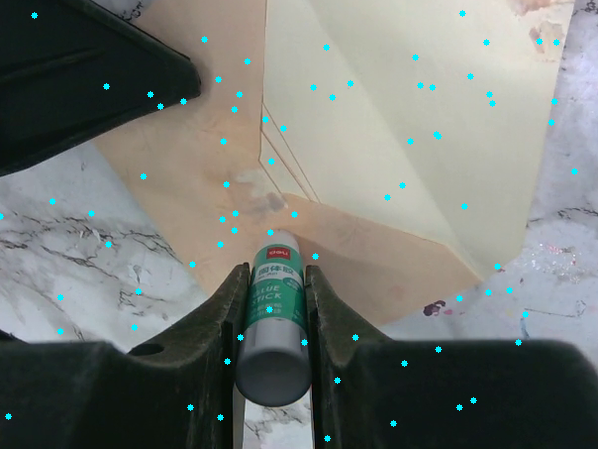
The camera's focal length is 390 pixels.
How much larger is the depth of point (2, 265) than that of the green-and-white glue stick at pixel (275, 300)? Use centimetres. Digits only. 11.0
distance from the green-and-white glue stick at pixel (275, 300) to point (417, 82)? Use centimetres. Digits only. 9.0
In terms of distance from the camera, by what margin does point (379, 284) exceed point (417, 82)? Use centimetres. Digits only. 2.9
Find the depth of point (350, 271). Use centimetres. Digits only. 16.6
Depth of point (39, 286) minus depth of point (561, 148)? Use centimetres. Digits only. 8.9
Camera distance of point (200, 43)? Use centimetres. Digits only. 15.0
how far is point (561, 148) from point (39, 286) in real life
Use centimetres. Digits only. 26.3
